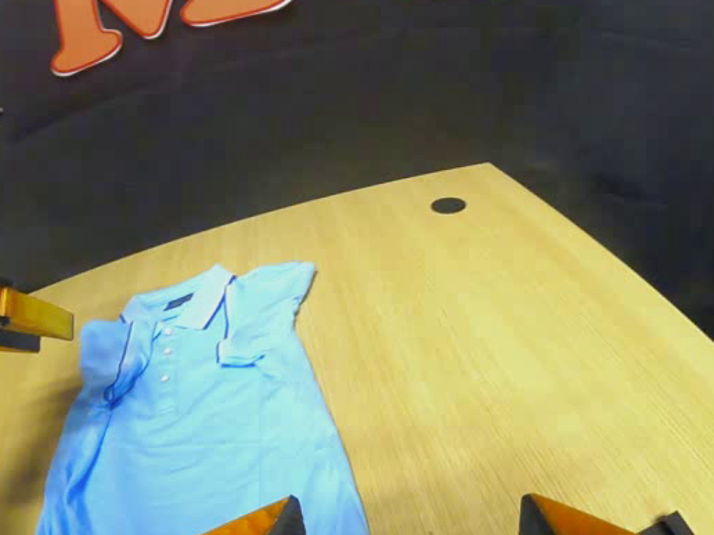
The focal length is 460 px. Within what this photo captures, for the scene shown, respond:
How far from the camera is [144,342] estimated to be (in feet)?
1.542

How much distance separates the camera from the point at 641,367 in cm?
31.7

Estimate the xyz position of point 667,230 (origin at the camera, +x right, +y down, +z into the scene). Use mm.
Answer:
(558, -95, 666)

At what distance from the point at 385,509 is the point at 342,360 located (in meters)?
0.170

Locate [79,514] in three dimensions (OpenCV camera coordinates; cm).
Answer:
(-25.1, 22.8, 27.2)

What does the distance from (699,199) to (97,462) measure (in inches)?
37.12

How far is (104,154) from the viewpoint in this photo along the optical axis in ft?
1.923

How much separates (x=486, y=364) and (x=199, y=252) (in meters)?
0.483

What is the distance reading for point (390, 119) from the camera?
2.164 ft

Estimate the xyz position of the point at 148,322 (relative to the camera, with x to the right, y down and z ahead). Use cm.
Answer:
(-25.8, 7.0, 50.3)

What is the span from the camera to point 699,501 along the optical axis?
197mm

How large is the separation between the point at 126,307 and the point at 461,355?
1.438 ft

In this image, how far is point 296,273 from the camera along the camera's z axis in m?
0.522

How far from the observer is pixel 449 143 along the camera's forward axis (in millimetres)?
709

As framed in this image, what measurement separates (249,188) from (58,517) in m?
0.583

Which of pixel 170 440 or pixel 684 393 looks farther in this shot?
pixel 170 440

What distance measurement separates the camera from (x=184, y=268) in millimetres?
631

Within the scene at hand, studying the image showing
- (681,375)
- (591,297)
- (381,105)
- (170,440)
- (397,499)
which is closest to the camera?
(397,499)

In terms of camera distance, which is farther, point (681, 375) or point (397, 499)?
point (681, 375)

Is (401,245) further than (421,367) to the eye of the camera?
Yes

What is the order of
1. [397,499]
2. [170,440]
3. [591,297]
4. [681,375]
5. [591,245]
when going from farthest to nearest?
1. [591,245]
2. [591,297]
3. [170,440]
4. [681,375]
5. [397,499]

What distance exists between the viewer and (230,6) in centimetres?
48.0

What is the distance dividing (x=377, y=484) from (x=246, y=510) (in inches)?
3.98
